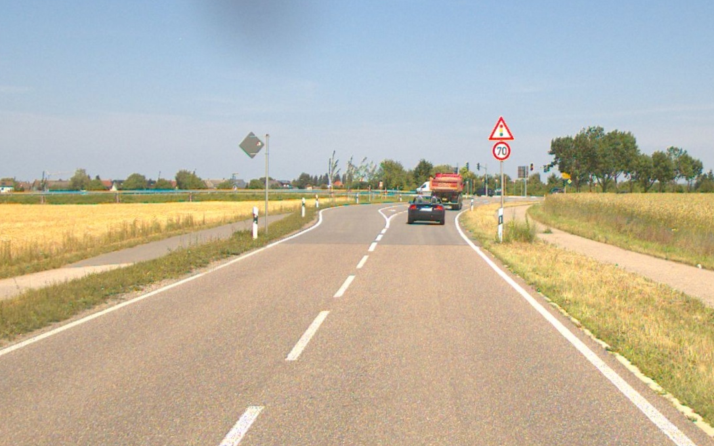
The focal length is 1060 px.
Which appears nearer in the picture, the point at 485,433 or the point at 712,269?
the point at 485,433

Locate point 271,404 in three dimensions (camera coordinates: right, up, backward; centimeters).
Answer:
(-61, -124, -775)

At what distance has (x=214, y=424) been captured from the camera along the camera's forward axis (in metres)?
7.07

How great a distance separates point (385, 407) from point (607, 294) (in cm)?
922

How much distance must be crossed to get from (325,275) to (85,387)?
10765 millimetres

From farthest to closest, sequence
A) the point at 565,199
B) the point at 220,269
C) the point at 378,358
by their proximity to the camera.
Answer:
the point at 565,199
the point at 220,269
the point at 378,358

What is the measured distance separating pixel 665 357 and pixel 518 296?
5451 mm

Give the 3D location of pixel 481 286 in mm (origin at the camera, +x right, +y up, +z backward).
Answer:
(1997, -976, -16980)

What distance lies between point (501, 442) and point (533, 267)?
14273mm

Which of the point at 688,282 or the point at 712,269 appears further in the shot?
the point at 712,269

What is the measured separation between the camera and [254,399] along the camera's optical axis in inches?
309

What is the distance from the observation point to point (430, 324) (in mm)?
12115

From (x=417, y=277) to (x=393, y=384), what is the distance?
1035 centimetres

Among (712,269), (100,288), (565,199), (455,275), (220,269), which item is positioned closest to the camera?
(100,288)

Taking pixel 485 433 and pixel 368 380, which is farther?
pixel 368 380

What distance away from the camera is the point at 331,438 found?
6.63 meters

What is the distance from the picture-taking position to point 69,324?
41.1ft

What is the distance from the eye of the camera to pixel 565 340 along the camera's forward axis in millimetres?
10841

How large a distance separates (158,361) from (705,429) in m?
5.01

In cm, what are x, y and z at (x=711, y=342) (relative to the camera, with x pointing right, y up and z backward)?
(368, -119, -1080)

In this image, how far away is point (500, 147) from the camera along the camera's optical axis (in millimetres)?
33200

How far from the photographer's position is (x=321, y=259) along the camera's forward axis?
78.1 feet

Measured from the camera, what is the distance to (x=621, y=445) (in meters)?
6.40
